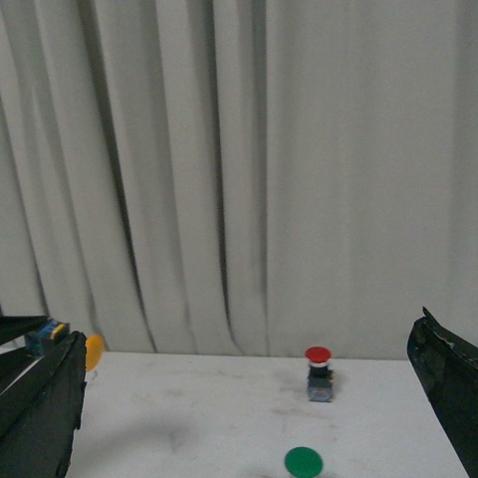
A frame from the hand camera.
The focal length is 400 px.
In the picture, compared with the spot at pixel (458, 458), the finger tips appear higher.
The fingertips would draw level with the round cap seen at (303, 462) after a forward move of 15 centimetres.
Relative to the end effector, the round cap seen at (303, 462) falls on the right.
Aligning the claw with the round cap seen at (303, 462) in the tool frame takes 9 centimetres to the right and 31 centimetres down.
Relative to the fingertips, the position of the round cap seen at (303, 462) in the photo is lower.
